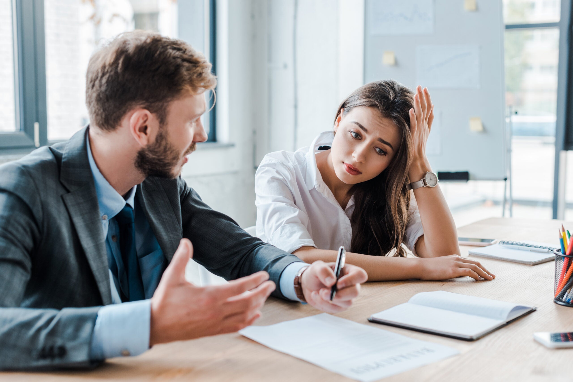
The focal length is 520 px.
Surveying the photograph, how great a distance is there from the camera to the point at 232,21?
11.9 ft

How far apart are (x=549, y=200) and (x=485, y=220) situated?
4.82 feet

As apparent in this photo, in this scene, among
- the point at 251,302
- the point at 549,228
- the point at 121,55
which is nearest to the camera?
the point at 251,302

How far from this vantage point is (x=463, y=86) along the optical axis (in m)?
2.94

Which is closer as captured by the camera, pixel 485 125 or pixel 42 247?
pixel 42 247

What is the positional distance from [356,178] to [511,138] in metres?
2.22

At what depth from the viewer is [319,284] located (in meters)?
1.06

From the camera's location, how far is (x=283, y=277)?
114cm

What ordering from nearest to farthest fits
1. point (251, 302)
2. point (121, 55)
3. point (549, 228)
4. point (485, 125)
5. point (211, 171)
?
1. point (251, 302)
2. point (121, 55)
3. point (549, 228)
4. point (485, 125)
5. point (211, 171)

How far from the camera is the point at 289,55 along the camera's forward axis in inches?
147

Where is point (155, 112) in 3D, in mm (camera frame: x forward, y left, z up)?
(1040, 262, 158)

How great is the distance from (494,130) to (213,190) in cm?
182

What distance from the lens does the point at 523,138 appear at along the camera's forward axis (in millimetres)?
3562

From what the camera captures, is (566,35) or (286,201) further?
(566,35)

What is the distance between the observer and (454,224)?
1641mm

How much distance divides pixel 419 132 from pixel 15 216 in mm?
1194

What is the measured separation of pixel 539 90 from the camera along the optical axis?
3.49 m

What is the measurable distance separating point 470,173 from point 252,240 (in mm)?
2006

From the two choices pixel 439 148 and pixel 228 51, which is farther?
pixel 228 51

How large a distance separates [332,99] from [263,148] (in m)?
0.65

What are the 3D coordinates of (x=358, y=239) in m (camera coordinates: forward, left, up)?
(1.72, -0.24, -0.16)

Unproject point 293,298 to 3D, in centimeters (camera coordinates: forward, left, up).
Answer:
(111, -1, -23)

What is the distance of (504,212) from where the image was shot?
3244 millimetres
